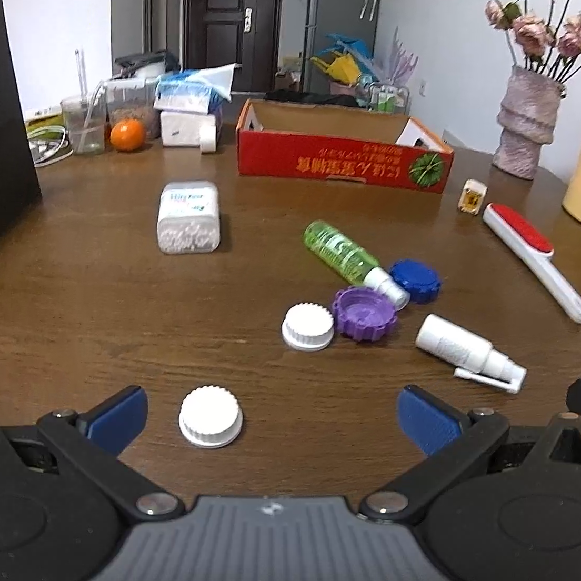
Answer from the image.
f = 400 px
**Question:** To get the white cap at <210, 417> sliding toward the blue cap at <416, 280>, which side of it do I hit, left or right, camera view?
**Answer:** Left

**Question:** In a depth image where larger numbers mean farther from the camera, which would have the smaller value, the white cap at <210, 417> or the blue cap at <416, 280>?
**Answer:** The white cap

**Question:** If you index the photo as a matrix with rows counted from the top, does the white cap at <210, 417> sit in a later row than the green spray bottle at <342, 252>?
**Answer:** Yes

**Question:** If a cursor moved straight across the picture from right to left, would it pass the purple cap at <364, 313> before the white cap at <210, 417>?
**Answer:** Yes

